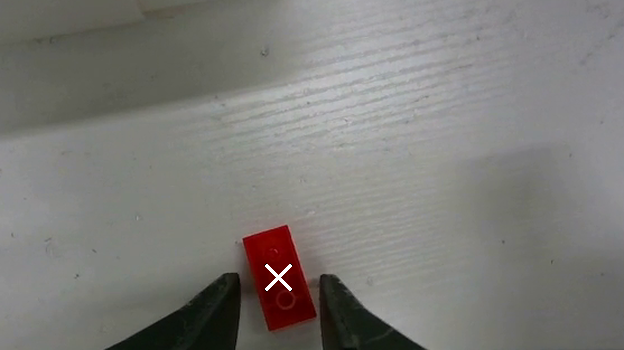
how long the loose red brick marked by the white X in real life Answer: ~3 centimeters.
